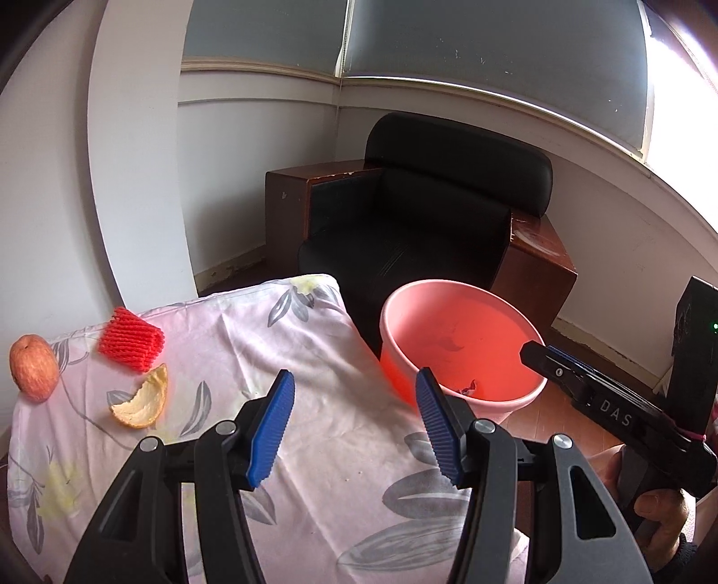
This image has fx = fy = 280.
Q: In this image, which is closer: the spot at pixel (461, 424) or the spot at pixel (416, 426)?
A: spot at pixel (461, 424)
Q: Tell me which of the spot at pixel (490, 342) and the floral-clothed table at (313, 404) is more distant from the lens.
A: spot at pixel (490, 342)
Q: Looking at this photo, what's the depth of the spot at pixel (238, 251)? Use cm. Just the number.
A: 125.8
